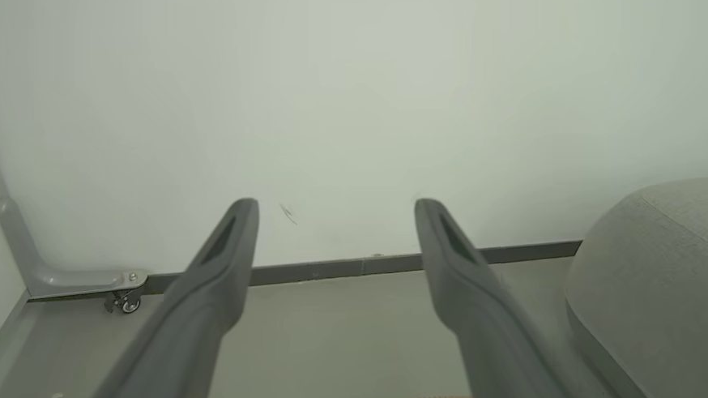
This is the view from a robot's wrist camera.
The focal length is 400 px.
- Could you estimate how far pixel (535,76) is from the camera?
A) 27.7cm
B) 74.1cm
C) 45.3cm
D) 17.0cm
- B) 74.1cm
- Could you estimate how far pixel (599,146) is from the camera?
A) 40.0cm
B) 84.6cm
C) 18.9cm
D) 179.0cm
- B) 84.6cm
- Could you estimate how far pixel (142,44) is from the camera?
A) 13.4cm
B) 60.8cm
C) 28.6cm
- B) 60.8cm
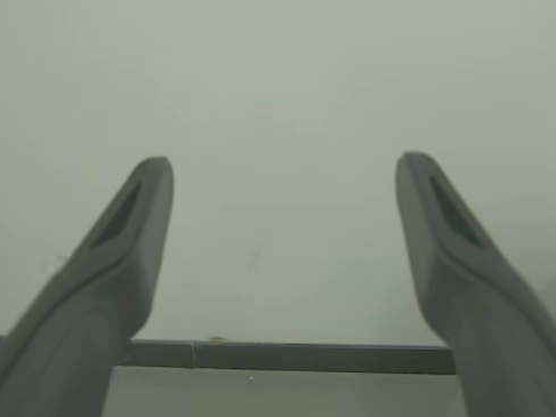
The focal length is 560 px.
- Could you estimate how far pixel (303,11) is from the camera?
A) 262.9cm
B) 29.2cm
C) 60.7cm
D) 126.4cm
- C) 60.7cm
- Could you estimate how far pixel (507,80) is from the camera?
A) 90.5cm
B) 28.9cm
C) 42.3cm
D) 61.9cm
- D) 61.9cm
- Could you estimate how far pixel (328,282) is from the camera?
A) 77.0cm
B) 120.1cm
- A) 77.0cm
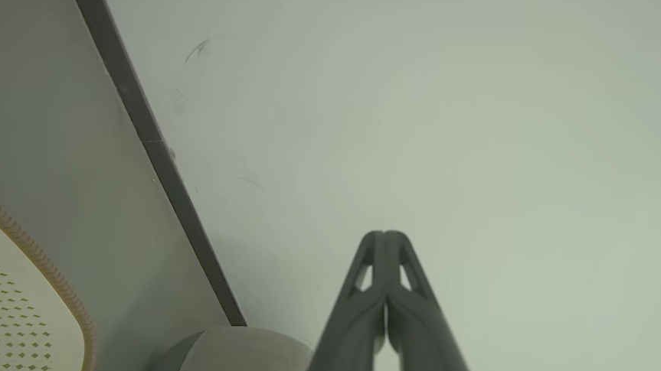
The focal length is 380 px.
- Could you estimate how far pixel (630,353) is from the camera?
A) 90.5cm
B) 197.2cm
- A) 90.5cm
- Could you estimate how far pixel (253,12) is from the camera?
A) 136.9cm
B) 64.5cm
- B) 64.5cm
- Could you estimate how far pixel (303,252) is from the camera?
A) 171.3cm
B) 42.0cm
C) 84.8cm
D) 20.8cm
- C) 84.8cm
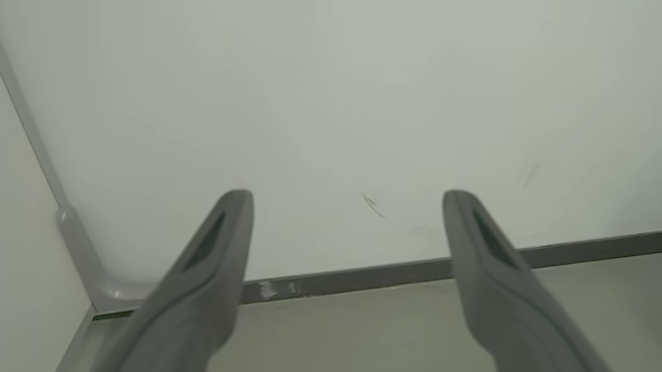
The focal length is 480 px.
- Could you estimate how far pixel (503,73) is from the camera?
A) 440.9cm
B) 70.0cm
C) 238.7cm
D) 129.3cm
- B) 70.0cm
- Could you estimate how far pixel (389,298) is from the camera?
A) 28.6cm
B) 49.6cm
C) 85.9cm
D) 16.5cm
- C) 85.9cm
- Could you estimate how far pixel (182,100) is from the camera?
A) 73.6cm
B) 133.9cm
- A) 73.6cm
